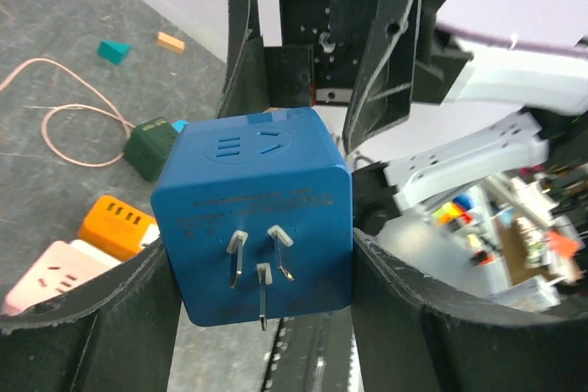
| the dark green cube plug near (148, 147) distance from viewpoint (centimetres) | 45.4 |
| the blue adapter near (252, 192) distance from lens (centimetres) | 10.7 |
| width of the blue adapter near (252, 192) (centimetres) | 5.9 |
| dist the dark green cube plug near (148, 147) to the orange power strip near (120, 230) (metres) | 0.115 |
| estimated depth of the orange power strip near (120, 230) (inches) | 15.4 |
